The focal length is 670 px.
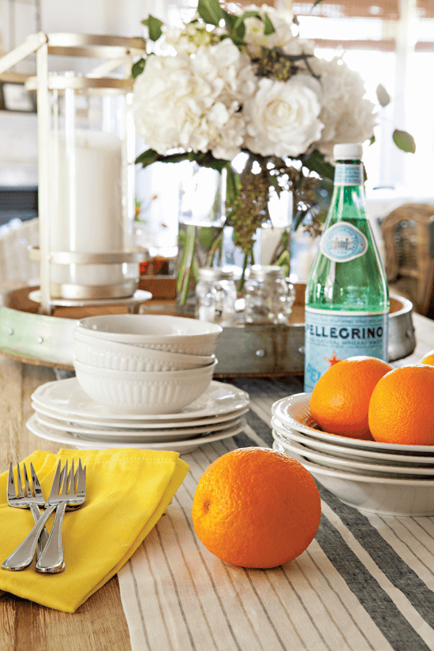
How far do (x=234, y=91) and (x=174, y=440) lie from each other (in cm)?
55

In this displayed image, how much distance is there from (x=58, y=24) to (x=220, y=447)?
18.5 feet

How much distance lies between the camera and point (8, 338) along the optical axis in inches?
39.5

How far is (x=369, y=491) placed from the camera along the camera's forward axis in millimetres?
542

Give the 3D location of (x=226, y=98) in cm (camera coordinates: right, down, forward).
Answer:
(1, -34, 100)

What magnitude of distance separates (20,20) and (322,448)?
5.77 meters

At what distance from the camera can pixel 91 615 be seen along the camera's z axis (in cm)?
41

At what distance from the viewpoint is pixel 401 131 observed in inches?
42.7

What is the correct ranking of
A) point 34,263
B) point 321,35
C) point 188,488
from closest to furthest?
1. point 188,488
2. point 34,263
3. point 321,35

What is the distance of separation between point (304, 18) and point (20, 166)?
11.0 feet

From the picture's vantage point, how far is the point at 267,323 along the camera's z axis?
1.08 meters

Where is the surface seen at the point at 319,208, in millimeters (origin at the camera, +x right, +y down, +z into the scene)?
(177, -203, 1155)

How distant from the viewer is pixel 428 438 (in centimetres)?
52

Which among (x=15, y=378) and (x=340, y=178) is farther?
(x=15, y=378)

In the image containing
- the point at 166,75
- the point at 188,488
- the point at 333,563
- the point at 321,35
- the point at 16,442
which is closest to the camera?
the point at 333,563

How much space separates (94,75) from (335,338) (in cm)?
72

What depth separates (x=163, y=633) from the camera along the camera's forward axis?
395 mm

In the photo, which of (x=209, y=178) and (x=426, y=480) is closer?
(x=426, y=480)

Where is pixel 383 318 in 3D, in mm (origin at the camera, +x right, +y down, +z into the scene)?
(187, -8, 745)

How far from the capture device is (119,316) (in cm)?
79

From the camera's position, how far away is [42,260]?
1.06m

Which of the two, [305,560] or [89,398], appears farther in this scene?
[89,398]

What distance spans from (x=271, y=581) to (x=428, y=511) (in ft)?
0.58
